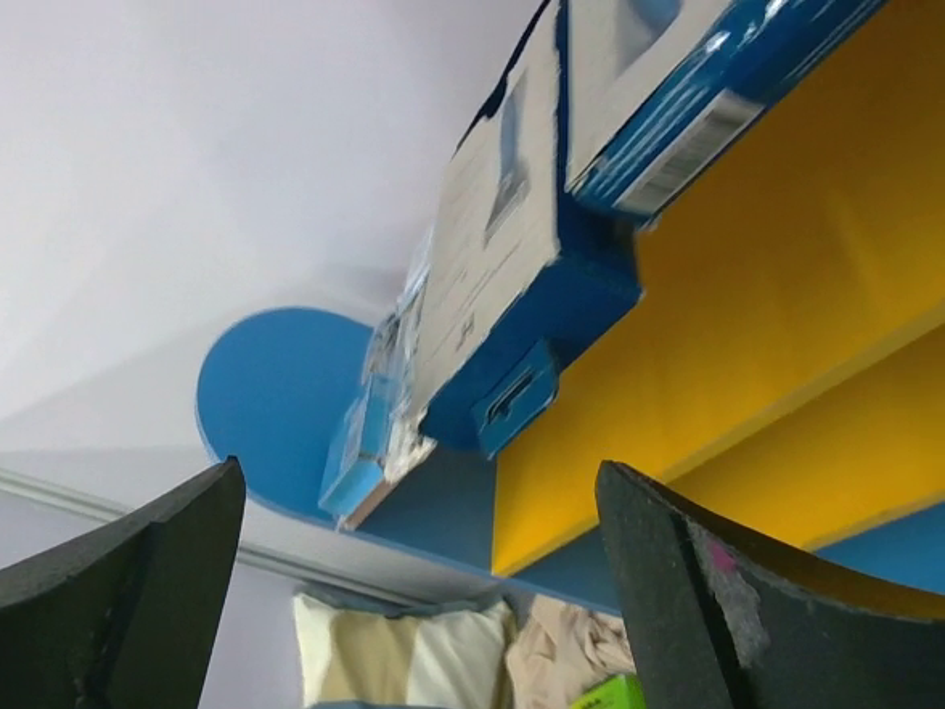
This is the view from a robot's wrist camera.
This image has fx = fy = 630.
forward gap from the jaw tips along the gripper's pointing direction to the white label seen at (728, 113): 68 millimeters
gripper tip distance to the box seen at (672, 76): 116 millimeters
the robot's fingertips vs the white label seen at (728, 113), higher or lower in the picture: lower
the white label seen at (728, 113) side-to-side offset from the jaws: 76 millimeters to the right
